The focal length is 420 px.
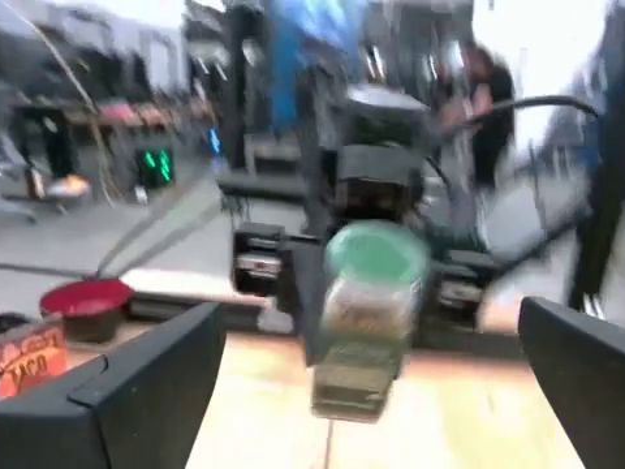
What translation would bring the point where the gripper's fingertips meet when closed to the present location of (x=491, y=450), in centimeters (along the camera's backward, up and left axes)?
(-32.0, -20.6, -17.3)

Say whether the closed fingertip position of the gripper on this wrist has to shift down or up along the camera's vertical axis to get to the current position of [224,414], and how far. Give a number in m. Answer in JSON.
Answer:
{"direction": "down", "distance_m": 0.182}

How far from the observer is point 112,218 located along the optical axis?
3.823 metres

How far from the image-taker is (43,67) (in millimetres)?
3850

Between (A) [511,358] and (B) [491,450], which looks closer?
(B) [491,450]

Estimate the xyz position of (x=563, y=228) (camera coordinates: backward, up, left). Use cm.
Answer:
(-51.1, 0.7, -31.3)

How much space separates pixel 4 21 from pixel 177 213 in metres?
2.092

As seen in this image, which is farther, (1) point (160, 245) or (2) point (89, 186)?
(2) point (89, 186)

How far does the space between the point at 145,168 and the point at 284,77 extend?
400.8 cm

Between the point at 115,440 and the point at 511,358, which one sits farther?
the point at 511,358

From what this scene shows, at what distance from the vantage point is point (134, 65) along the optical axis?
4.364 m

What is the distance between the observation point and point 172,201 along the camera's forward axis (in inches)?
172.01

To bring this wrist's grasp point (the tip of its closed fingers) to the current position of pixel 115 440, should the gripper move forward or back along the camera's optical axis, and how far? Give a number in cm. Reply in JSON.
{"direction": "back", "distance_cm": 4.5}

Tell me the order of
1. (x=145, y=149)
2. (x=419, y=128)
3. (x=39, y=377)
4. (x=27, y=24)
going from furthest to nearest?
(x=145, y=149), (x=27, y=24), (x=39, y=377), (x=419, y=128)

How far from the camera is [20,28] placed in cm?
370.0

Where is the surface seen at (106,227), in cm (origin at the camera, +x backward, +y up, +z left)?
(-358.7, 6.0, 172.1)

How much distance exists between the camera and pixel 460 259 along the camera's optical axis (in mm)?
295

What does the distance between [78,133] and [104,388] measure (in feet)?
15.474

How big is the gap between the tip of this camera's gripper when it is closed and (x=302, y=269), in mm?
154

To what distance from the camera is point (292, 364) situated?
1.843 ft

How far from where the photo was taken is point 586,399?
3.12 inches

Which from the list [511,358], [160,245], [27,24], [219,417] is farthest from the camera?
[27,24]

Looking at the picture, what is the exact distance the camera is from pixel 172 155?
4744 millimetres

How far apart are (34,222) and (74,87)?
4.360ft

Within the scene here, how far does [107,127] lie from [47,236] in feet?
4.666

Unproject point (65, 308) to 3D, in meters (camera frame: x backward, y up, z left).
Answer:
(-0.592, -0.102, 0.340)

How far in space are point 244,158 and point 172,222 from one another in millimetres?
2932
